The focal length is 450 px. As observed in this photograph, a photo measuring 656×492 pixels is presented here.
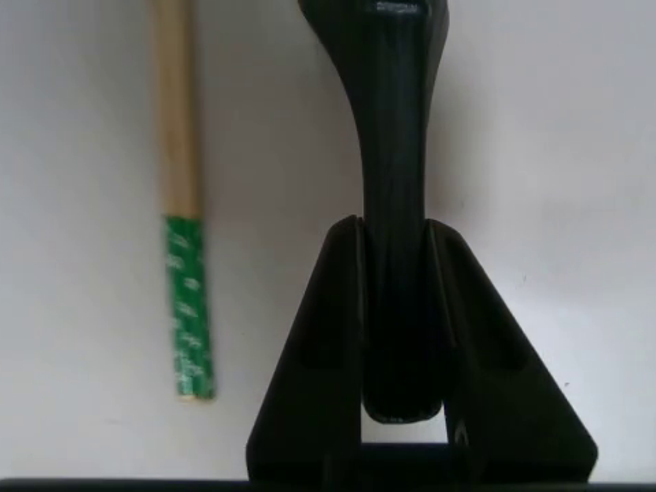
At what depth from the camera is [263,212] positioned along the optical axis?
187 millimetres

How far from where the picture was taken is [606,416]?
0.626 ft

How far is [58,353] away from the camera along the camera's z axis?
201mm

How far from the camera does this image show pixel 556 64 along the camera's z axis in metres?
0.154

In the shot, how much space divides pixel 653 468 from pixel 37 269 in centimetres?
29.0

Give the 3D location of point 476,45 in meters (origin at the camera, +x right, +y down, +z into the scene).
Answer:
(0.053, -0.071, 0.153)

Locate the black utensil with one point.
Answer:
(390, 137)

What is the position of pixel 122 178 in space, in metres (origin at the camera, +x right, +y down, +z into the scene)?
(-0.083, -0.027, 0.185)

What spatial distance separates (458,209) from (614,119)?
0.067 m

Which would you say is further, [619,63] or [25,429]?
[25,429]

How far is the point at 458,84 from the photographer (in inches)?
6.21

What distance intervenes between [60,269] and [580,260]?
218 millimetres

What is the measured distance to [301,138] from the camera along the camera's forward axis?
0.576ft

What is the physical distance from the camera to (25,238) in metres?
0.187

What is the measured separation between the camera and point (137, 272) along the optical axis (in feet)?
0.649

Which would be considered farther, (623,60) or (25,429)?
(25,429)

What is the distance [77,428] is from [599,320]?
0.238 meters
